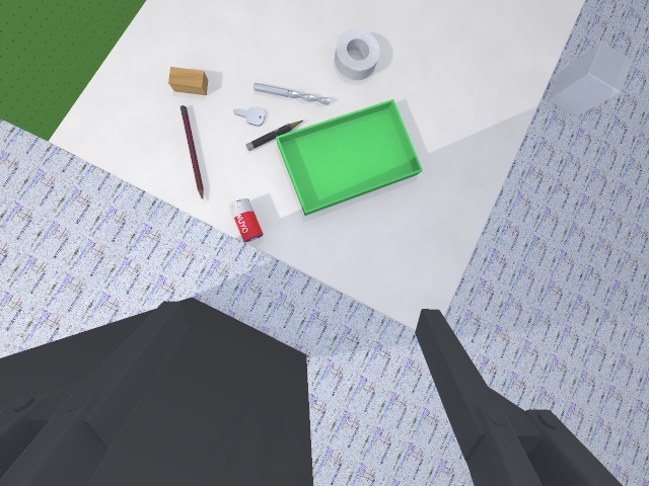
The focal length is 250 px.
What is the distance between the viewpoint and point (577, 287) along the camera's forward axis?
4.308ft

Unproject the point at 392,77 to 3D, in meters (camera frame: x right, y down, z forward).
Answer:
(0.101, -0.245, 0.365)

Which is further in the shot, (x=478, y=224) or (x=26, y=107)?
(x=26, y=107)

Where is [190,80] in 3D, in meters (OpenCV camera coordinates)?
(-0.174, -0.211, 0.321)

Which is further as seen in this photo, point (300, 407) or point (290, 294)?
point (290, 294)

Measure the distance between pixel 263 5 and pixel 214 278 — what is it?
1.030m

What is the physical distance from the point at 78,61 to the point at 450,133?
2.516ft

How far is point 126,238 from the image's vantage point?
112.4 cm

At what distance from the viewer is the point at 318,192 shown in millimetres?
339

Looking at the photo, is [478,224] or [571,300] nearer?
[478,224]

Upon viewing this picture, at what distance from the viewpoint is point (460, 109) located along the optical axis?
0.372 meters

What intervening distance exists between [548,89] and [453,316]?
54.35 inches

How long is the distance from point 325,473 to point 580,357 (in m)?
1.411

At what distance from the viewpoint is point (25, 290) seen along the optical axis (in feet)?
3.511

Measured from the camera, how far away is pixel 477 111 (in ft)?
1.227

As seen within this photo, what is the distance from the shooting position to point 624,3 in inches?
58.37

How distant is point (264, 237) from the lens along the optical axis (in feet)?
1.084
